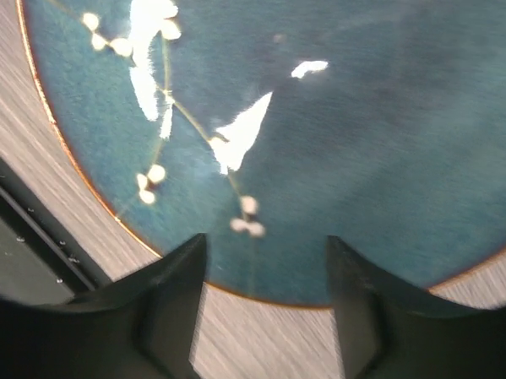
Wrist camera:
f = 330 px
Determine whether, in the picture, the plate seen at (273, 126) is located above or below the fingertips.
above
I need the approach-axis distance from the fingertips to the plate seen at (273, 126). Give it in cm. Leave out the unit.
4.4
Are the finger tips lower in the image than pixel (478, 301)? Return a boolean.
false
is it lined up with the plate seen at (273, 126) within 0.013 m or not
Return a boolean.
false
